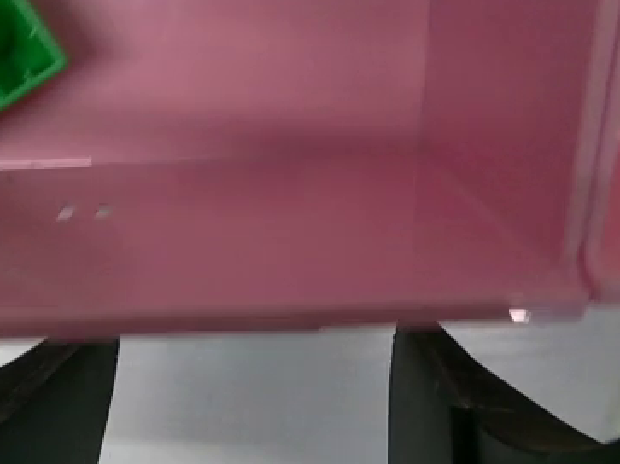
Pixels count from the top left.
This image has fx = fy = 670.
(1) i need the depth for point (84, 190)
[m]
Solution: around 0.133 m
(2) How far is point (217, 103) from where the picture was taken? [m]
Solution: around 0.148 m
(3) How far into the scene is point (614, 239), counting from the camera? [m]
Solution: around 0.103 m
